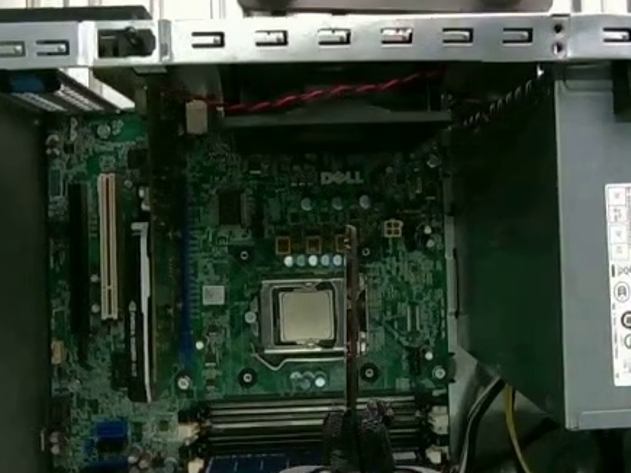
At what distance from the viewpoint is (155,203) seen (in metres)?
0.29

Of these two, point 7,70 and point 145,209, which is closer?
point 7,70

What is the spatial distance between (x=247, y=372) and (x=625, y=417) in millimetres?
211

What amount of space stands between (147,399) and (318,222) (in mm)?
142

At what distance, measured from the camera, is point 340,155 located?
35.7cm

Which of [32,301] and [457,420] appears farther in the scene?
[457,420]

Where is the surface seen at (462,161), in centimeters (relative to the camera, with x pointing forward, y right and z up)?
(34.5, 8.8, 4.5)

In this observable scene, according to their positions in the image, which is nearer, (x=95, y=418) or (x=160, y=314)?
(x=160, y=314)

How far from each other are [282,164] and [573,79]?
185 millimetres

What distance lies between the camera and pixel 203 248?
357 millimetres

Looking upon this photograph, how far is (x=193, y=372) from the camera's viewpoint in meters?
0.36

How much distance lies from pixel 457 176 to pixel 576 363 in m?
0.16

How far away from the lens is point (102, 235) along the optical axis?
33.8 centimetres

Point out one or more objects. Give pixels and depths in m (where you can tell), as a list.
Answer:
- ram (353, 292)
- processor (305, 315): 0.353 m

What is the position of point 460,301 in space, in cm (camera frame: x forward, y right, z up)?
(36.2, 9.1, -4.0)

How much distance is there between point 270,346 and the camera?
354 mm

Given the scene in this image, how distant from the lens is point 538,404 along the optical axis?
0.25 m

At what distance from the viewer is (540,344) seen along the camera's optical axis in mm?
241
